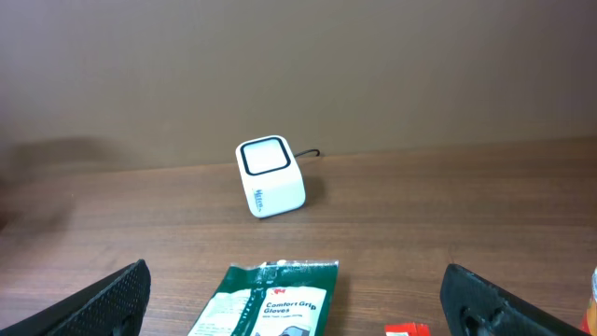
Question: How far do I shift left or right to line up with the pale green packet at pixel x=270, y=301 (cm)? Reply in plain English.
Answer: 2.5 cm left, more or less.

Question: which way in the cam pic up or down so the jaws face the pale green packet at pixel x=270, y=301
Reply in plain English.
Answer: In the picture, down.

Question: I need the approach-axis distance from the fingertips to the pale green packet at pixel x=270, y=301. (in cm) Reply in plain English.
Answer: 14.0 cm along the approach axis.

